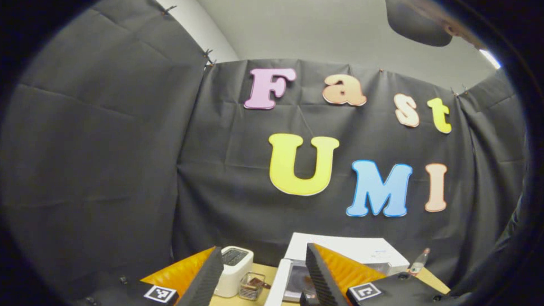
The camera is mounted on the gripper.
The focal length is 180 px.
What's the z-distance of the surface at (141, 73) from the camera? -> ~60.8 cm
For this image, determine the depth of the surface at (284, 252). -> ~74.4 cm
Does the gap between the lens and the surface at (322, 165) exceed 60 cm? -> Yes
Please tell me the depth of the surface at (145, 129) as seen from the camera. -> ~68.1 cm
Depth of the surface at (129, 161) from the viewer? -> ~58.9 cm
